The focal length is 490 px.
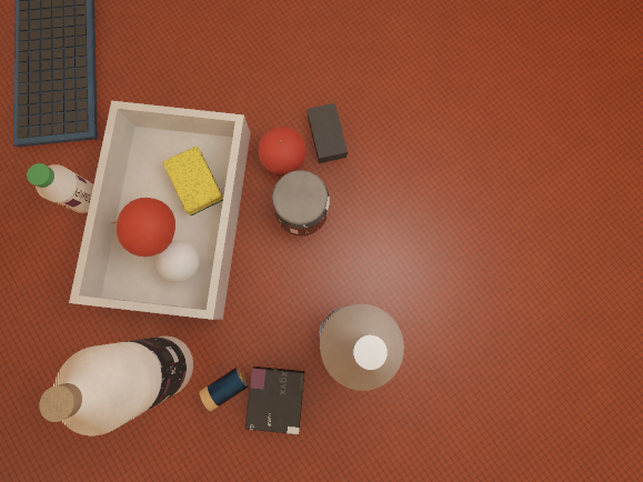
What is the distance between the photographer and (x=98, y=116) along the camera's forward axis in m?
0.800

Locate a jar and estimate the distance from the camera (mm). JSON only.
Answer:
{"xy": [300, 202], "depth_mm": 685}

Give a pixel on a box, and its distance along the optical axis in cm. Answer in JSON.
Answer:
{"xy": [274, 400], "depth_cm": 71.3}

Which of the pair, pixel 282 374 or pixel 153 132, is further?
pixel 153 132

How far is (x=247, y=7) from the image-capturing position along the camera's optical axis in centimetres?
83.3

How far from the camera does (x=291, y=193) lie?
68.6cm

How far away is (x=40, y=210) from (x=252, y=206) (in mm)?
335

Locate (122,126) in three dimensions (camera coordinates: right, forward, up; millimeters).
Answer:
(-306, 750, 177)

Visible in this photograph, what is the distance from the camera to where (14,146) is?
783 millimetres

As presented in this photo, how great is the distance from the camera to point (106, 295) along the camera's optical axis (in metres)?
0.756

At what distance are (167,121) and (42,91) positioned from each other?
22.4 centimetres

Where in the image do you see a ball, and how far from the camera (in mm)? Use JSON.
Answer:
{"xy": [178, 261], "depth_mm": 704}

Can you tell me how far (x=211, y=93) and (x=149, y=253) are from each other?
11.76 inches

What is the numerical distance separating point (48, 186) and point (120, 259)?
0.156 m

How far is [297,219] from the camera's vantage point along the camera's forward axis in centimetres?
68.1

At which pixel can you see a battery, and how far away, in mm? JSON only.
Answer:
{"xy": [223, 389], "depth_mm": 710}

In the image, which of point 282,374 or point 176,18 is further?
point 176,18

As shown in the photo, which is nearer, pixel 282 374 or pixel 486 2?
pixel 282 374

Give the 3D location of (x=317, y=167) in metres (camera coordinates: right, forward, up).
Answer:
(-0.007, 0.793, 0.120)

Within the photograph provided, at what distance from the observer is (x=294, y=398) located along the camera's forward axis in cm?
71.4

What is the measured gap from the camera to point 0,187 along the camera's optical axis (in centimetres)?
78.1
